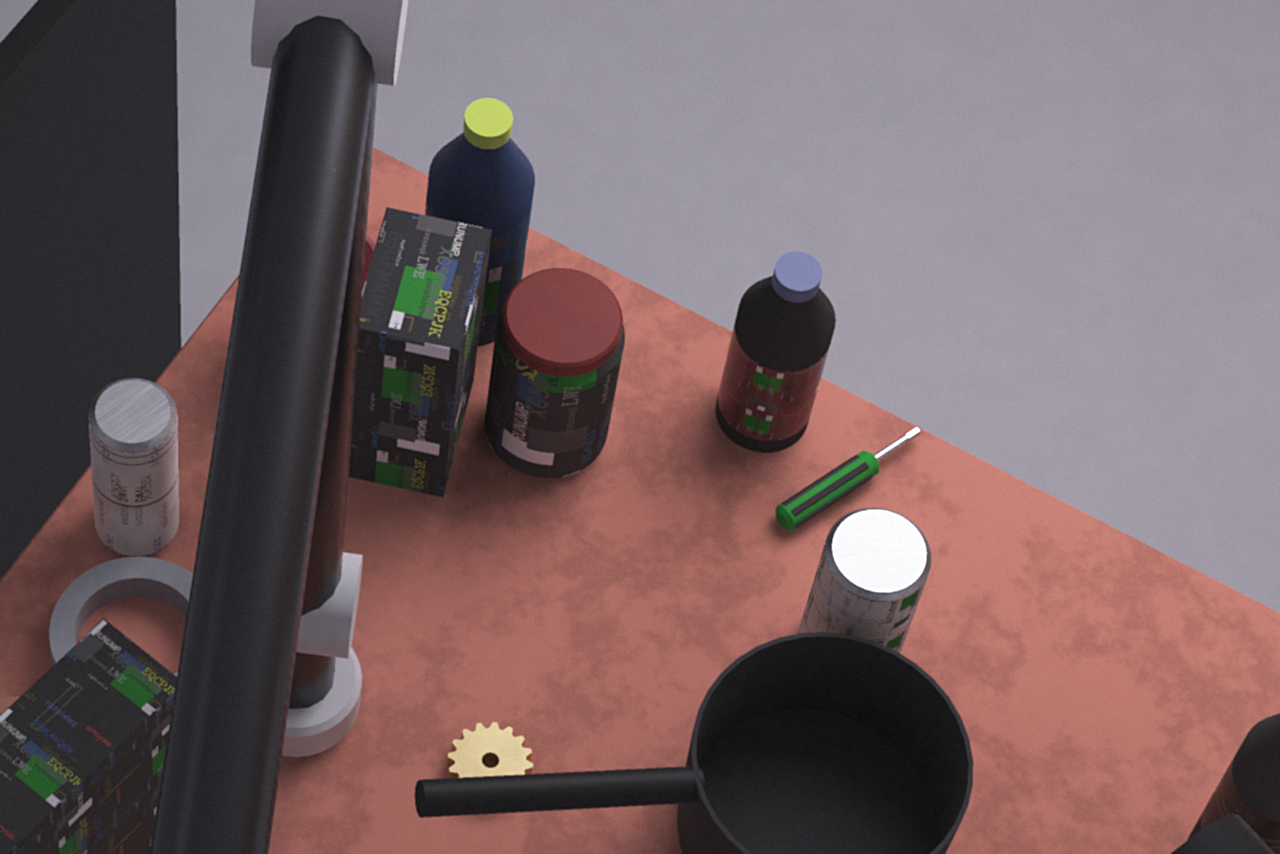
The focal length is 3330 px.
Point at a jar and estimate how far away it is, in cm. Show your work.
Location: (554, 373)
Endpoints: (492, 361), (616, 384)
Apparent span = sqrt((616 - 492)**2 + (384 - 361)**2) = 126 px
Actual span ~ 7.9 cm
Depth = focal length * actual span / apparent span = 3330 * 7.9 / 126 = 208.8 cm
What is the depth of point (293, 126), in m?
1.495
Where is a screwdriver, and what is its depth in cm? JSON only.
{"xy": [835, 485], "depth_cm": 217.6}
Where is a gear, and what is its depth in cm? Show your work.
Location: (490, 750)
Endpoints: (451, 751), (522, 747)
Apparent span = sqrt((522 - 451)**2 + (751 - 747)**2) = 71 px
Actual span ~ 4.4 cm
Depth = focal length * actual span / apparent span = 3330 * 4.4 / 71 = 206.4 cm
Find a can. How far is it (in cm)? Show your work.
Location: (869, 578)
Endpoints: (853, 635), (891, 511)
Apparent span = sqrt((891 - 853)**2 + (635 - 511)**2) = 130 px
Actual span ~ 8.0 cm
Depth = focal length * actual span / apparent span = 3330 * 8.0 / 130 = 204.9 cm
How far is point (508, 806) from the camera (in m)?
1.927
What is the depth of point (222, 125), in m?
3.130
